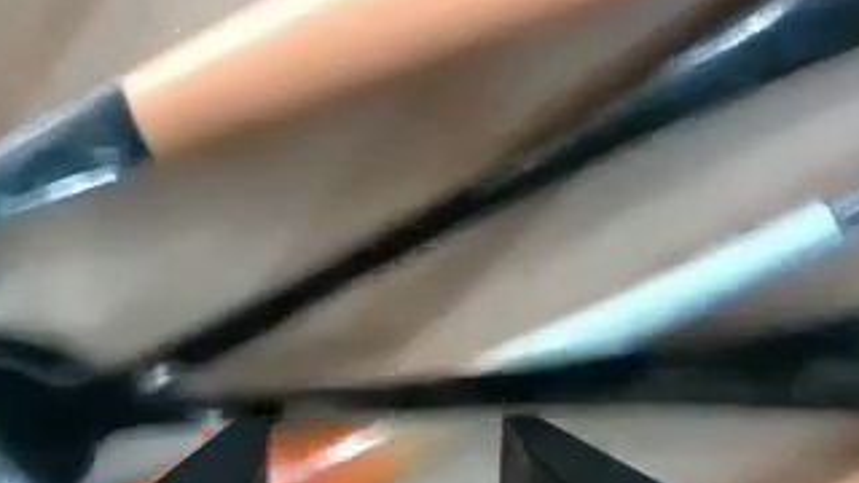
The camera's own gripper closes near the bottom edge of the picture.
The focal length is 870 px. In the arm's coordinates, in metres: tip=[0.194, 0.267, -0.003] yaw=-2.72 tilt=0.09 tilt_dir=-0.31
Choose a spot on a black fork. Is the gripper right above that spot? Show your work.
Black fork: pixel (527, 387)
Where the gripper would land: (393, 434)
Gap right in the image: about 0.016 m
Gap up in the image: about 0.007 m
Image right, in the arm's axes = (cos(yaw), sin(yaw)) = (cos(-2.72), sin(-2.72)) = (-0.912, -0.409)
Image up, in the arm's axes = (-sin(yaw), cos(yaw)) = (0.409, -0.912)
Move = gap right * image right + gap up * image up = 0.016 * (-0.912, -0.409) + 0.007 * (0.409, -0.912) = (-0.012, -0.013) m
Target = tip + move = (0.194, 0.267) + (-0.012, -0.013) = (0.182, 0.254) m
Length of the move = sqrt((-0.012)^2 + (-0.013)^2) = 0.018 m
Lined up (within 0.02 m)? 0.018 < 0.02, so yes
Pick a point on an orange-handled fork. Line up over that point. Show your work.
Orange-handled fork: pixel (336, 17)
Where the gripper would land: (393, 434)
Gap right in the image: about -0.007 m
Gap up in the image: about 0.053 m
Image right, in the arm's axes = (cos(yaw), sin(yaw)) = (cos(-2.72), sin(-2.72)) = (-0.912, -0.409)
Image up, in the arm's axes = (-sin(yaw), cos(yaw)) = (0.409, -0.912)
Move = gap right * image right + gap up * image up = -0.007 * (-0.912, -0.409) + 0.053 * (0.409, -0.912) = (0.028, -0.045) m
Target = tip + move = (0.194, 0.267) + (0.028, -0.045) = (0.222, 0.222) m
Length of the move = sqrt(0.028^2 + (-0.045)^2) = 0.053 m
Lined up before the move (within 0.02 m)? 0.053 >= 0.02, so no
